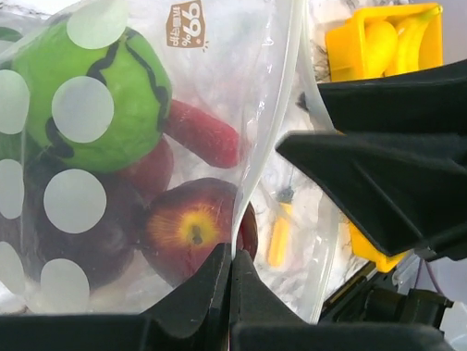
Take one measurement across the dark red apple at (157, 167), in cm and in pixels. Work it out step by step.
Actual span ≈ 2.1 cm
Endpoints: (135, 186), (172, 156)
Span in pixels = √((172 − 135)² + (186 − 156)²) = 48 px
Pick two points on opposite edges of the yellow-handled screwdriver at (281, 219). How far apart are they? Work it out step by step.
Actual span ≈ 11.2 cm
Endpoints: (274, 267), (288, 182)
Span in pixels = √((288 − 274)² + (267 − 182)²) = 86 px
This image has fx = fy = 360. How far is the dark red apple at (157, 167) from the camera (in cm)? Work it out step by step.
Distance = focal length × actual span / span in pixels = 360 × 2.1 / 48 = 15.8 cm
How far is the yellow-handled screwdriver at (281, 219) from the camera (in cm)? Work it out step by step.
Distance = focal length × actual span / span in pixels = 360 × 11.2 / 86 = 46.9 cm
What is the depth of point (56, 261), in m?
0.161
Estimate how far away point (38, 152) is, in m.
0.163
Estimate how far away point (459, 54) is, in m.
0.649
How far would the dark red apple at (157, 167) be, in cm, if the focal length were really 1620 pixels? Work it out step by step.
Distance = focal length × actual span / span in pixels = 1620 × 2.1 / 48 = 70.9 cm
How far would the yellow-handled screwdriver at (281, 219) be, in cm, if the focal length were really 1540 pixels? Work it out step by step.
Distance = focal length × actual span / span in pixels = 1540 × 11.2 / 86 = 200.6 cm
